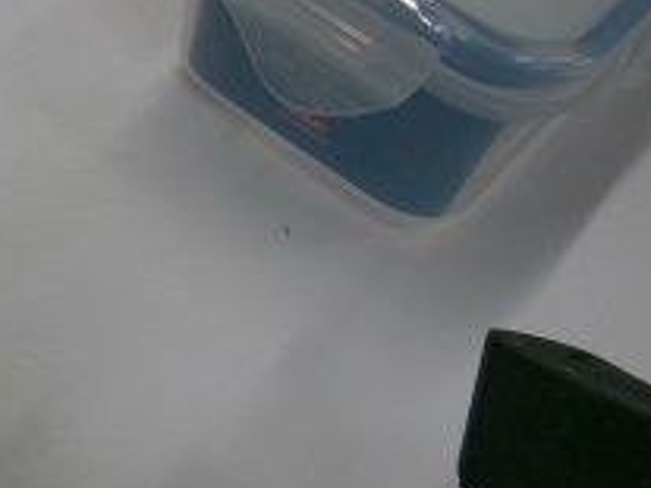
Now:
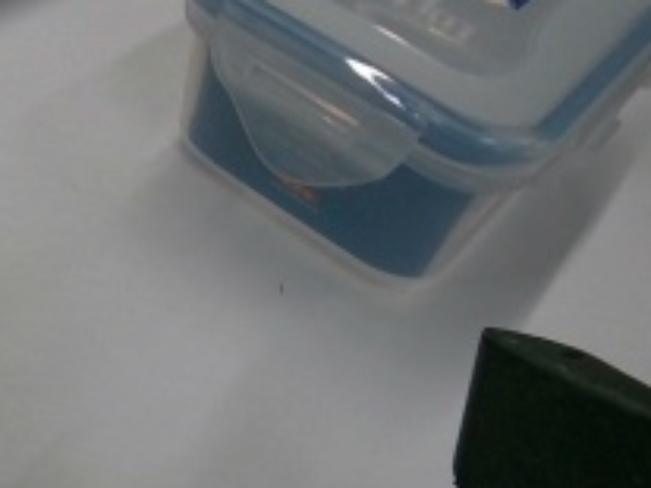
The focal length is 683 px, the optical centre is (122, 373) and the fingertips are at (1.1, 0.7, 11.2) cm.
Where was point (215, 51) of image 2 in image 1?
out of view
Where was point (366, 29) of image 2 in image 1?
out of view
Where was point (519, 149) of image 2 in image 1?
[558, 68]
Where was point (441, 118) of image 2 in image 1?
[469, 33]
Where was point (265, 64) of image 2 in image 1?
out of view
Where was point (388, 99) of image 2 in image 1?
[407, 12]
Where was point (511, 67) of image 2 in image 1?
out of view
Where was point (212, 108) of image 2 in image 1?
[213, 28]
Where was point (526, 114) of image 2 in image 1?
[570, 26]
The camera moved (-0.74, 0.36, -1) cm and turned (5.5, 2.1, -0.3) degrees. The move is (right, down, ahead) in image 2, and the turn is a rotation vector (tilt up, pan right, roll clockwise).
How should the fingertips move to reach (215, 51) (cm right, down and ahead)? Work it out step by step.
In image 1: out of view, so can't triangulate
Estimated depth ≈ 15.5 cm
Right of the camera = (x - centre x) * depth / focal length = (215 - 122) * 15.5 / 683 = 2.1 cm
Down from the camera = (y - centre y) * depth / focal length = (51 - 373) * 15.5 / 683 = -7.3 cm
Offset = (right, down, depth) - fingertips = (2.1, -7.3, 15.5) - (1.1, 0.7, 11.2) = (1.0, -8.0, 4.3) cm
Is that point where the fingertips would close? no
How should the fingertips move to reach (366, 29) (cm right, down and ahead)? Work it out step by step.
In image 1: out of view, so can't triangulate
Estimated depth ≈ 13.8 cm
Right of the camera = (x - centre x) * depth / focal length = (366 - 122) * 13.8 / 683 = 4.9 cm
Down from the camera = (y - centre y) * depth / focal length = (29 - 373) * 13.8 / 683 = -7.0 cm
Offset = (right, down, depth) - fingertips = (4.9, -7.0, 13.8) - (1.1, 0.7, 11.2) = (3.8, -7.7, 2.6) cm
Is that point where the fingertips would close? no
